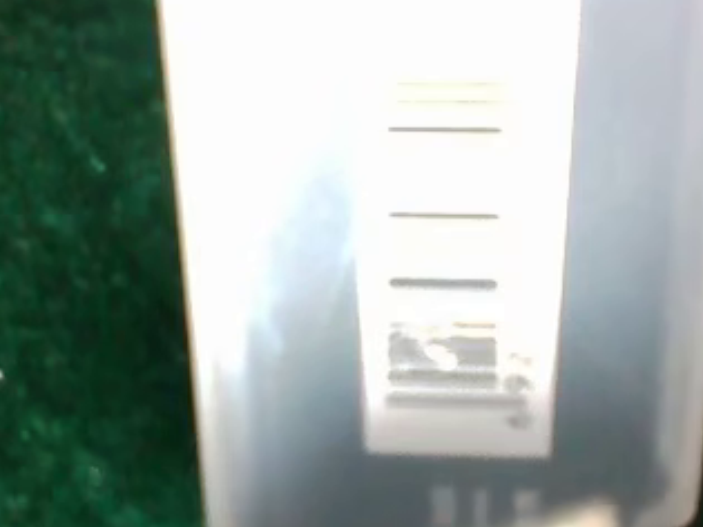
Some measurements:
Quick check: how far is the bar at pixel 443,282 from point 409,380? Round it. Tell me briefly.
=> It's about 1 cm.
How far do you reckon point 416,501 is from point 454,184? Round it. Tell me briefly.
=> Looks like 3 cm.
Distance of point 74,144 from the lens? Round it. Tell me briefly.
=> 12 cm from the camera.
